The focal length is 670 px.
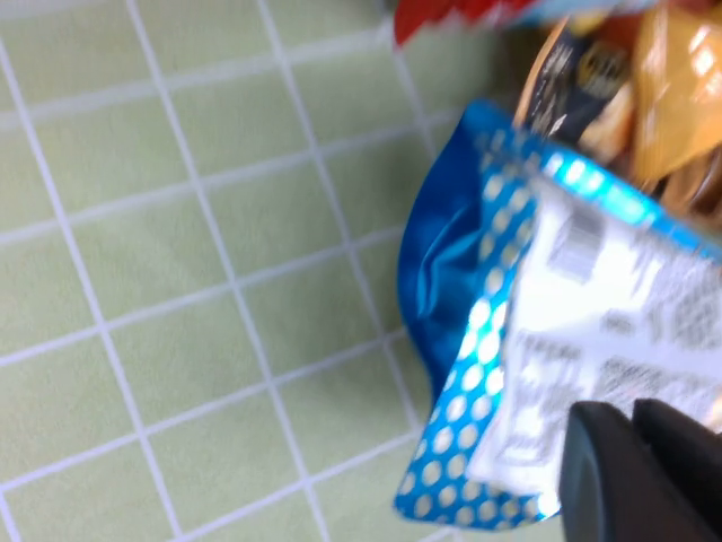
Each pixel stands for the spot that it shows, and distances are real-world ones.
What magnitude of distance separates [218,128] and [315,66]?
4.9 cm

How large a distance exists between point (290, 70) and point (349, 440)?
151mm

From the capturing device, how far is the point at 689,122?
0.900 feet

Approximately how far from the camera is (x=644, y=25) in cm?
27.3

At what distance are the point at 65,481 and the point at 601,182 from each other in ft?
0.72

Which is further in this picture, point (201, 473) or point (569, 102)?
point (569, 102)

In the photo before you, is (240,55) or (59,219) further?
(240,55)

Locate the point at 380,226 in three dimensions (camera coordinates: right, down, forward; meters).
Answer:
(0.007, -0.020, 0.279)

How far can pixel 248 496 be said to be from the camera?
0.25m

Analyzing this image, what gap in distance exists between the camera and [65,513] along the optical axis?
23.5cm

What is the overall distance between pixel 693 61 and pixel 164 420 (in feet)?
0.81

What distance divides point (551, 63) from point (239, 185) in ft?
0.44

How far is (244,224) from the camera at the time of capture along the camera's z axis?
0.26 metres

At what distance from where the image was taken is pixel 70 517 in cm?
23.5

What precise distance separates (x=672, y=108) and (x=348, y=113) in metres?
0.13

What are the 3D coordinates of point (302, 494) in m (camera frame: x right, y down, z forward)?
(-0.023, 0.084, 0.258)

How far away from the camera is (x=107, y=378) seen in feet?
0.80

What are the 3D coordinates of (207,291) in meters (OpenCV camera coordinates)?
(-0.059, 0.007, 0.256)

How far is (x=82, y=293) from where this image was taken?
24.4 centimetres

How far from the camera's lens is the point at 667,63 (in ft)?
0.89

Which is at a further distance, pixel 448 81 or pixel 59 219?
pixel 448 81
